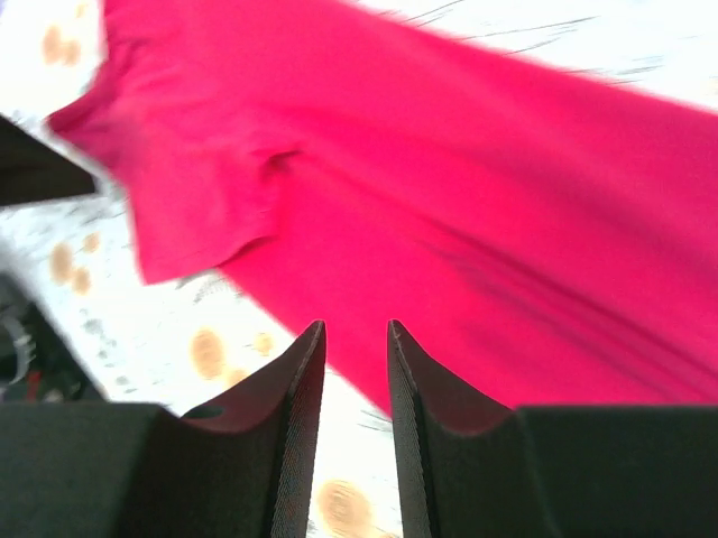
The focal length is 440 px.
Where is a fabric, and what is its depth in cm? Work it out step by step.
Location: (370, 168)
Edge pixels: (348, 378), (449, 40)
Size in pixels = sqrt((449 - 348)^2 + (378 - 40)^2) = 353 px
True size ≈ 19.5 cm
Depth = focal length * true size / size in pixels = 440 * 19.5 / 353 = 24.3 cm
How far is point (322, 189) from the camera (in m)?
0.27
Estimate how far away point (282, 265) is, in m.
0.29
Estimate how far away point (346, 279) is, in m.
0.26
